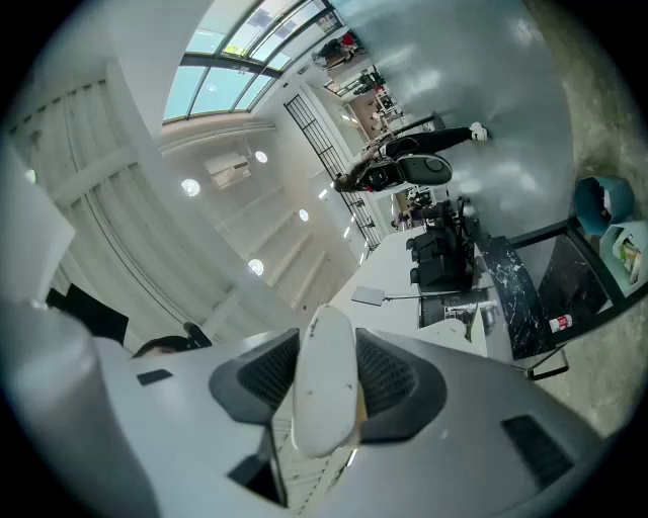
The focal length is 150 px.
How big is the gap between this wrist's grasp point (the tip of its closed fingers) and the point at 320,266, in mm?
8019

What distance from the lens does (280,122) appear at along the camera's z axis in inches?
204.79

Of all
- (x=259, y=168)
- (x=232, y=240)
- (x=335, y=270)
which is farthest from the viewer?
(x=335, y=270)

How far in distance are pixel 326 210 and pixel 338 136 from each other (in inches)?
137.30

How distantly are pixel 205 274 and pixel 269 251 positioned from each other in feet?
15.540

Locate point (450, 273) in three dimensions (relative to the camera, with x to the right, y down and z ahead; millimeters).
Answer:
(1685, 250, 1719)

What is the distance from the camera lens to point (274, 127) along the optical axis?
5.405 metres

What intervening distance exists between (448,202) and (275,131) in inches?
282.77

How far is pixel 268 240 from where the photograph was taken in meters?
6.017

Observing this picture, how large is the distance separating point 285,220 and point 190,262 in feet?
18.859

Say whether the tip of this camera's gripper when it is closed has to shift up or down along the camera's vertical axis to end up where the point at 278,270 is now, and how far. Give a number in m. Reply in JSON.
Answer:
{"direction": "down", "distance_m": 0.580}

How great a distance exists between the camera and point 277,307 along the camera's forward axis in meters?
1.837

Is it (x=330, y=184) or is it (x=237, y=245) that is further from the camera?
(x=330, y=184)

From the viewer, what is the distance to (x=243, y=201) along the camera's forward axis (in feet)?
17.107

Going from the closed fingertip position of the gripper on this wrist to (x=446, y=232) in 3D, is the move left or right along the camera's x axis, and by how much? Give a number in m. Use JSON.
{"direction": "right", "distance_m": 1.769}

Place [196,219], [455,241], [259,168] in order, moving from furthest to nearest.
[259,168], [455,241], [196,219]

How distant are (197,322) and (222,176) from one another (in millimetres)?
4689

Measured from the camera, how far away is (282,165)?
6476 millimetres

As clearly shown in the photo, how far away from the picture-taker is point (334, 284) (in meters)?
8.589

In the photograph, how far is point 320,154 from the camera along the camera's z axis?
19.035 ft

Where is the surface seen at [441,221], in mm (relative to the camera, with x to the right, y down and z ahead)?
(1805, -527, 1998)

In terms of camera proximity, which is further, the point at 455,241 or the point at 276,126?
the point at 276,126

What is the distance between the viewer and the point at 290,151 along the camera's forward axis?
20.044 feet

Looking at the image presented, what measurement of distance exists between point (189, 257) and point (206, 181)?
423.7cm

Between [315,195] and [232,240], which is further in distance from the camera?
[315,195]

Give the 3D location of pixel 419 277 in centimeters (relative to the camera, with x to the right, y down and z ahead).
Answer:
(148.6, 35.4, 216.6)

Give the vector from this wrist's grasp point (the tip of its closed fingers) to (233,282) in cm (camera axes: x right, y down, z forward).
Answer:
(-98.8, 24.8, 140.3)
